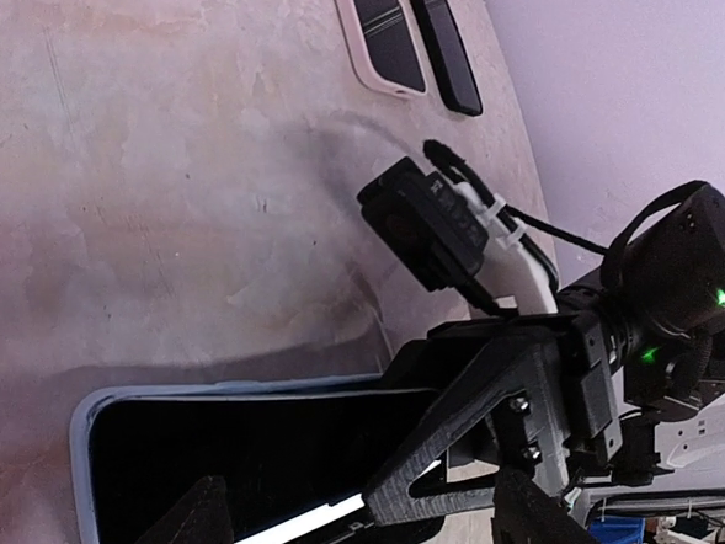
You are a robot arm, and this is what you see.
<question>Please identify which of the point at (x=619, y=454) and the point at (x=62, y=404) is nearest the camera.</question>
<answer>point at (x=62, y=404)</answer>
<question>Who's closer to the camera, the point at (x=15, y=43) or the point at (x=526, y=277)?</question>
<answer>point at (x=15, y=43)</answer>
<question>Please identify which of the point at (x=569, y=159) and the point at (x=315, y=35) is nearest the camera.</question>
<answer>point at (x=315, y=35)</answer>
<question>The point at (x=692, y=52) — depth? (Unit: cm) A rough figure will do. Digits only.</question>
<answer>48</answer>
